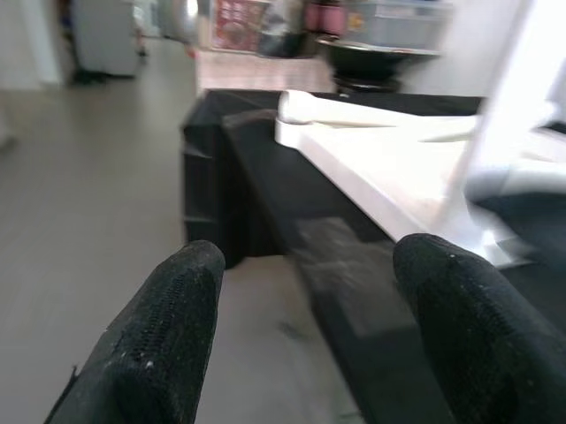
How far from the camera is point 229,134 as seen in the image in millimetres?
582

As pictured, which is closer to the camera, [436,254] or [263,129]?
[436,254]

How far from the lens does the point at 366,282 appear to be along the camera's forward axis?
30.1 cm

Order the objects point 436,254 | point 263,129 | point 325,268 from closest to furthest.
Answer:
point 436,254 < point 325,268 < point 263,129

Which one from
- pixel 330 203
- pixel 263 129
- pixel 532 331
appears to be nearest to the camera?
pixel 532 331

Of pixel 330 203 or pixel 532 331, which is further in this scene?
pixel 330 203

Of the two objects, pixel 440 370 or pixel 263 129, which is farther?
pixel 263 129

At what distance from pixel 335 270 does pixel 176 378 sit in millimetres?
255

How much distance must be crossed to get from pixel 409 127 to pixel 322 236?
299 mm

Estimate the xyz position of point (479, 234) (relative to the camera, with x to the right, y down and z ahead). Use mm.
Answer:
(162, 19, 301)

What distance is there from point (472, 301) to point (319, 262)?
251 mm

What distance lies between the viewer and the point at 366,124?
551 mm

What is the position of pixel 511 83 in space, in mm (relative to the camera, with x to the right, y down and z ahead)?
(155, -90, 247)

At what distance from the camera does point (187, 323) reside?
0.071 metres

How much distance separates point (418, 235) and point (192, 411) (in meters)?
0.071

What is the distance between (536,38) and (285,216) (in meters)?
0.251

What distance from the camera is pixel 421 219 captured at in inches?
14.31

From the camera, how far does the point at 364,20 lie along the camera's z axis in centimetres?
112.1

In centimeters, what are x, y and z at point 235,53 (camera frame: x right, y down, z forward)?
(-18.9, -57.9, 129.8)

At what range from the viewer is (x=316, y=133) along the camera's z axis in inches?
20.49

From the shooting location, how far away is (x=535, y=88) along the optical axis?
24.4 centimetres

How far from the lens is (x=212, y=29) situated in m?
1.263

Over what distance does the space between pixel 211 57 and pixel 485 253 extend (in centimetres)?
121.7
